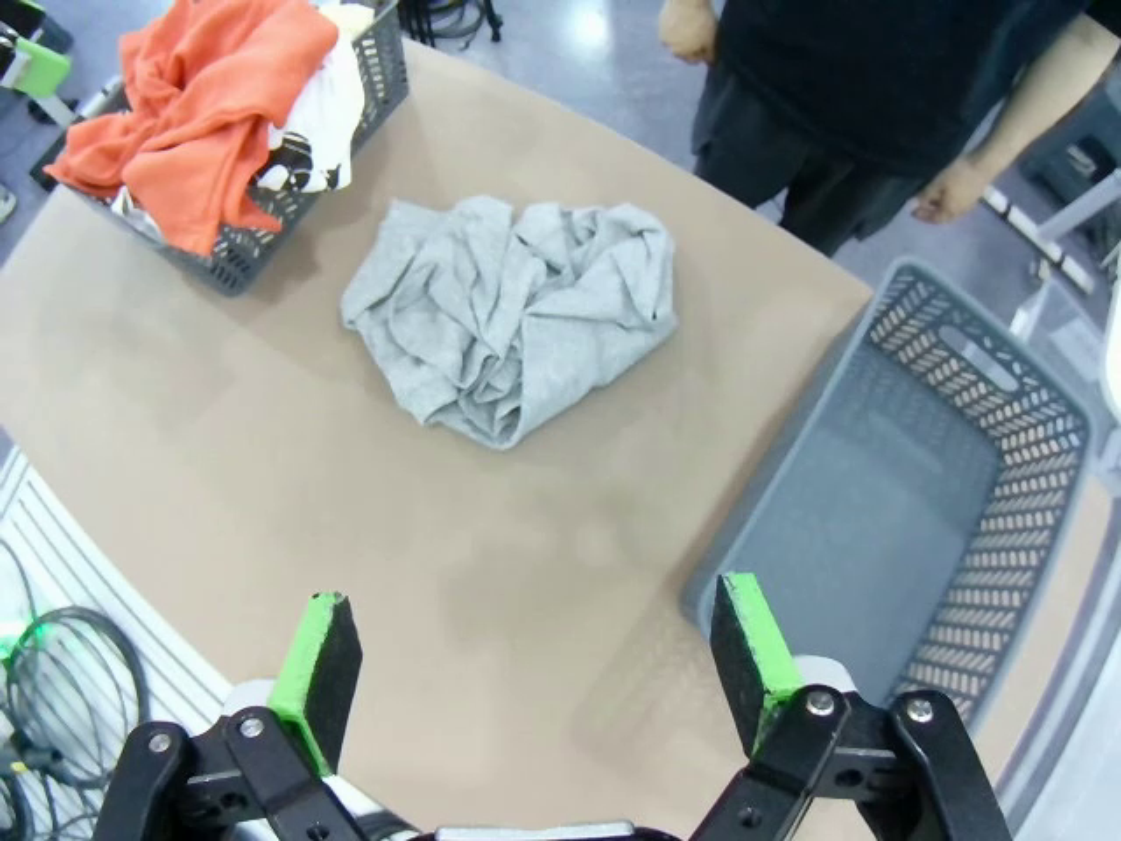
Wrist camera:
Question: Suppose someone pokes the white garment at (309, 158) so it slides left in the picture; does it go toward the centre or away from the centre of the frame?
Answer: away from the centre

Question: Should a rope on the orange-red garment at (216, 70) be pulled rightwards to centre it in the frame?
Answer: yes

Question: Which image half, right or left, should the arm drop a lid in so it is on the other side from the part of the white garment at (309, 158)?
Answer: right

